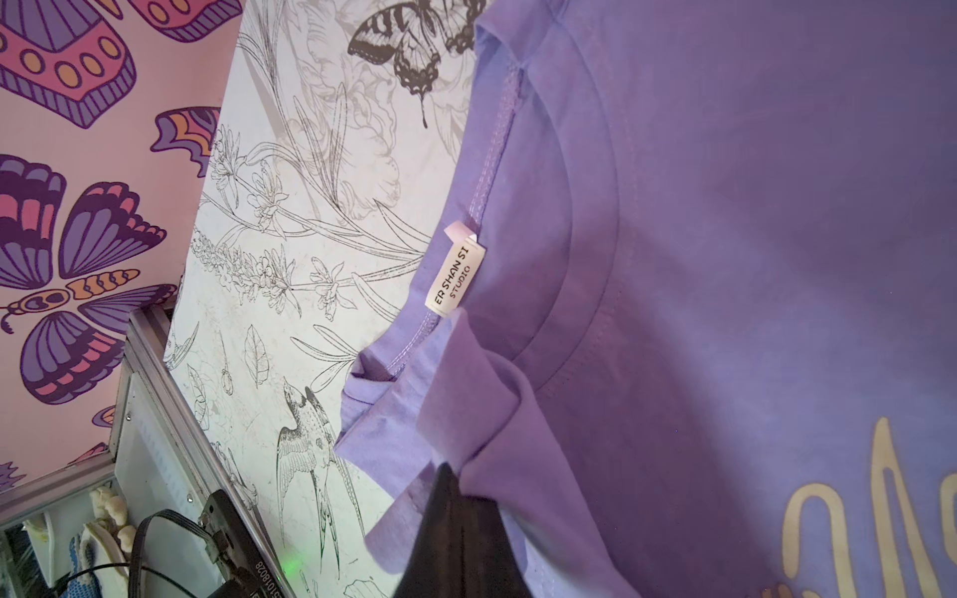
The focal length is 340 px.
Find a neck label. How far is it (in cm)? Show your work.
Location: (455, 273)
Opposite edges: (444, 316), (468, 228)
Span in pixels = √((468 − 444)² + (316 − 228)²) = 91 px
Physical span ≈ 4.3 cm
Depth = focal length × physical span ÷ span in pixels = 340 × 4.3 ÷ 91 = 16.1 cm
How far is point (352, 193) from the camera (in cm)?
19.6
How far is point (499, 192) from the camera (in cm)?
15.1
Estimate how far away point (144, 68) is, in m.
0.259
